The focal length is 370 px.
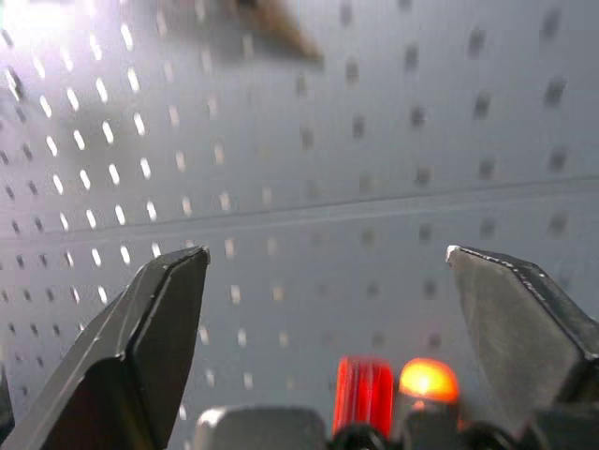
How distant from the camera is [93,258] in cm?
23.8

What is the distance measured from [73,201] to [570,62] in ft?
0.89

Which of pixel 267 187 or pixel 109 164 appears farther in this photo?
pixel 109 164

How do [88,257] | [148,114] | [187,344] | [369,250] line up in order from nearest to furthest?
[187,344]
[369,250]
[148,114]
[88,257]

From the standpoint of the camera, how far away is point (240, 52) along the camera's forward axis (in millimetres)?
185

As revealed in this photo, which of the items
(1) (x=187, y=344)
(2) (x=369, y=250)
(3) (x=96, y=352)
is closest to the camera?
(3) (x=96, y=352)

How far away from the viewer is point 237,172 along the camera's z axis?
7.76 inches

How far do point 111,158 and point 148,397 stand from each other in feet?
0.63

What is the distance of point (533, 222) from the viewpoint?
0.15 meters

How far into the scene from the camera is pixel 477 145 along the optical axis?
15.5 cm

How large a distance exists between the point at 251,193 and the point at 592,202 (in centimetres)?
15.1

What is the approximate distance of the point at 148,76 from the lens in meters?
0.20

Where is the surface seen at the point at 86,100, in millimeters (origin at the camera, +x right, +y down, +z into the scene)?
(-127, -75, 218)

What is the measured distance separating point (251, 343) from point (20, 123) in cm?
20.5

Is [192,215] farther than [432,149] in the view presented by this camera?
Yes

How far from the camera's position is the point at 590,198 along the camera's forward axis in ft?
0.47

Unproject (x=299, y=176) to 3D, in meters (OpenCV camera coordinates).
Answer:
(0.000, -0.025, 0.186)

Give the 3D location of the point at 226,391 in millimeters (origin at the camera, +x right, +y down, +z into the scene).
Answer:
(-43, 98, 216)

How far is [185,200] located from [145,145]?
40 mm

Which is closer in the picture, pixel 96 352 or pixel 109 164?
pixel 96 352

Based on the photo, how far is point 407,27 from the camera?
15.7 cm

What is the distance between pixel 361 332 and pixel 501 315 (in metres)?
0.11

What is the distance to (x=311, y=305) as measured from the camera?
19.0 centimetres
